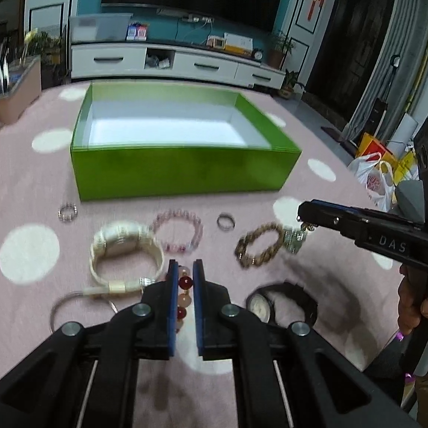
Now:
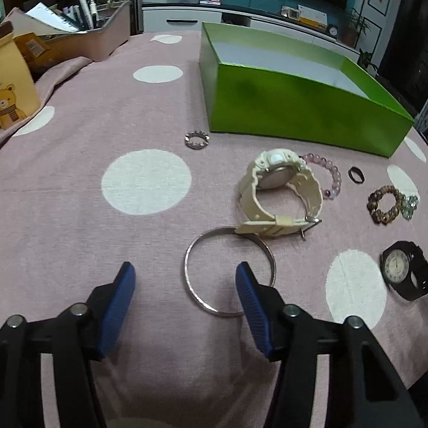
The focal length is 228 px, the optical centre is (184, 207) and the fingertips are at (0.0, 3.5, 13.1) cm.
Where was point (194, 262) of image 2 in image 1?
[59, 319]
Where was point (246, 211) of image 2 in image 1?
[92, 278]
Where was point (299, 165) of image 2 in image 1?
[136, 236]
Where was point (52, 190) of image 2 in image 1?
out of view
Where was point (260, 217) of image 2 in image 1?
[97, 285]
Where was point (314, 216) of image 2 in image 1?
[147, 278]
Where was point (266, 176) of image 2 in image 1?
[107, 248]
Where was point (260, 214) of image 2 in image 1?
[96, 283]
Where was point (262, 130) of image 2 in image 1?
[130, 192]
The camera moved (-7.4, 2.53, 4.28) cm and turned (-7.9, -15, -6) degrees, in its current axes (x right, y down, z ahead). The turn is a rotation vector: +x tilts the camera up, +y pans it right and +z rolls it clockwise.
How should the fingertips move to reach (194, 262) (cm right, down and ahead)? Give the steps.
Same point in image 1: (59, 319)
Lens distortion: too large to triangulate
Depth by eye ≈ 14.3 cm
Right of the camera = (x - centre x) · depth / focal length = (194 - 184) · 14.3 / 228 = 0.6 cm
Down from the camera = (y - centre y) · depth / focal length = (262 - 207) · 14.3 / 228 = 3.4 cm
From the fingertips = (right, down, depth) - fingertips = (0.6, 3.4, 14.3) - (0.0, 3.5, 13.1) = (0.6, -0.1, 1.2) cm
If I closed now, would that point be between the fingertips? maybe
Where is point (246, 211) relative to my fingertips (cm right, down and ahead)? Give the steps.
Same point in image 1: (92, 278)
Lens distortion: too large to triangulate
Depth by eye ≈ 14.9 cm
Right of the camera ≈ 4.2 cm
Down from the camera ≈ 0.2 cm
From the fingertips = (right, down, depth) - fingertips = (4.2, 0.2, 14.9) - (0.0, 3.5, 13.1) = (4.2, -3.3, 1.8) cm
If I closed now, would that point be between the fingertips? no
